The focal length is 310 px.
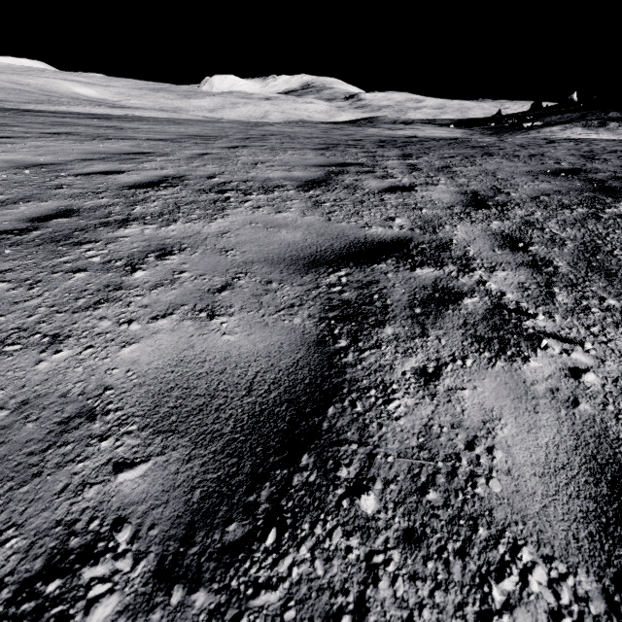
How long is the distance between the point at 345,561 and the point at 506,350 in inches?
47.9

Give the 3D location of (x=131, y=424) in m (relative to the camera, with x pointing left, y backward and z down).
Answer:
(0.62, -1.08, 0.39)

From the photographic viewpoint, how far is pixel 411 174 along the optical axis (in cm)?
532

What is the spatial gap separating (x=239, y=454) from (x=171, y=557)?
0.30 meters

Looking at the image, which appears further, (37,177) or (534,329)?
(37,177)

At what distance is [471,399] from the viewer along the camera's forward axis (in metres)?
1.25

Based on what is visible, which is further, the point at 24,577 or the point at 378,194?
the point at 378,194

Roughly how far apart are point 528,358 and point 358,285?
0.97m

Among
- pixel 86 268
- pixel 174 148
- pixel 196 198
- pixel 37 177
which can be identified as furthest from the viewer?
pixel 174 148

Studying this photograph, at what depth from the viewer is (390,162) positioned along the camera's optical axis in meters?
6.30

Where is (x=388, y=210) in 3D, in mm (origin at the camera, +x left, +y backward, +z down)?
(-854, -3436, -1111)

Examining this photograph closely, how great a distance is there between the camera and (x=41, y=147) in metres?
5.75

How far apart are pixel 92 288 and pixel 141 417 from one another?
1099 mm

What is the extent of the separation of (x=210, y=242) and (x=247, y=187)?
75.4 inches

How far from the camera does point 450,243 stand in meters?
2.68

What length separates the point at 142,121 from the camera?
1154cm

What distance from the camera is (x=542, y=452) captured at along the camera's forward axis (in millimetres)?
1070

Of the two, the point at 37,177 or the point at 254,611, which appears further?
the point at 37,177

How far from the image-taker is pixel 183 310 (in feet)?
5.47

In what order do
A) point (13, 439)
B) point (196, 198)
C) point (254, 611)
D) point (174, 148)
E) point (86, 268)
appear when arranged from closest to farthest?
point (254, 611), point (13, 439), point (86, 268), point (196, 198), point (174, 148)

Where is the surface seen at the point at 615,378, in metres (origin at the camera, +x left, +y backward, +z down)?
(-1.36, -1.39, 0.30)

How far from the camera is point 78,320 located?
5.10 ft

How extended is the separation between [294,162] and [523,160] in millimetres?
5038
